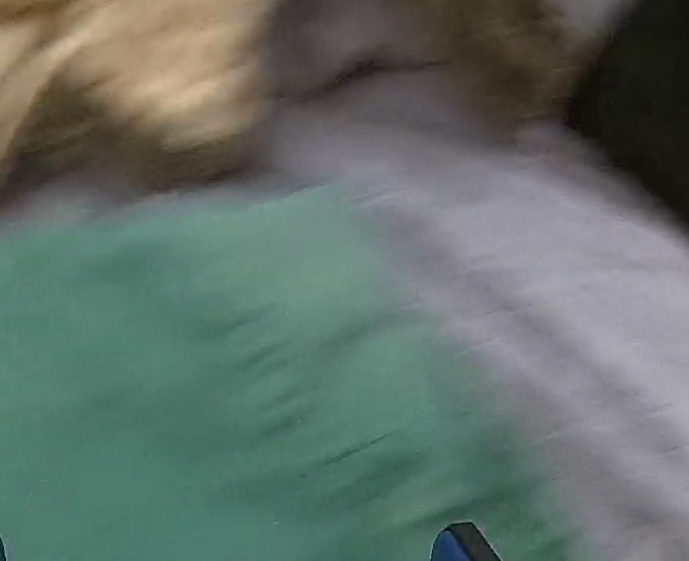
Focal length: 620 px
In terms of distance to the camera, between the surface at (528, 228) and the surface at (15, 142) the larger belongs to the surface at (528, 228).
Of the surface at (619, 111) and the surface at (679, 377), the more distant from the viewpoint is the surface at (619, 111).
Relative to the camera, the surface at (512, 483) sits at a depth of 26 cm.
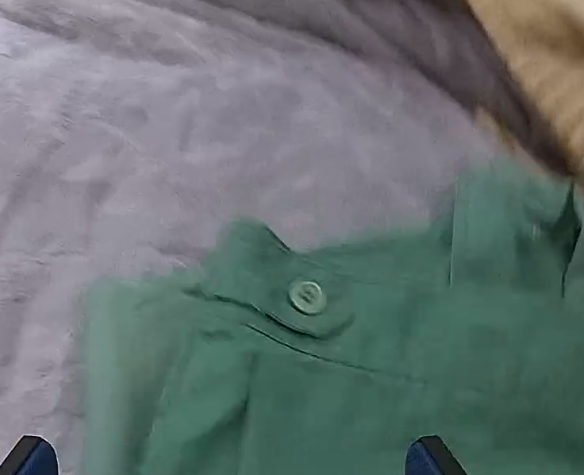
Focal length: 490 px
In terms of distance to the camera, between the surface at (280, 349) and the surface at (28, 16) the larger belongs to the surface at (28, 16).
Of the surface at (455, 177) and the surface at (28, 232), the more distant from the viewpoint is the surface at (455, 177).
Relative to the camera, the surface at (511, 163) sits at a depth of 36 cm.
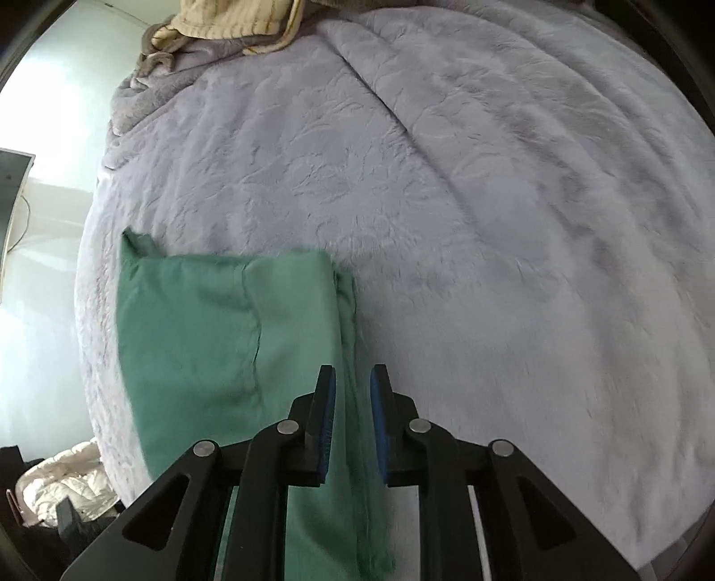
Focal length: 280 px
In terms of distance to the camera, between the surface at (560, 284) and the surface at (439, 183) the larger belongs to the surface at (439, 183).
Of the surface at (317, 111) and the surface at (546, 238), the more distant from the viewpoint is the surface at (317, 111).
Relative to the camera, the surface at (518, 237) sits at a depth of 14 cm.
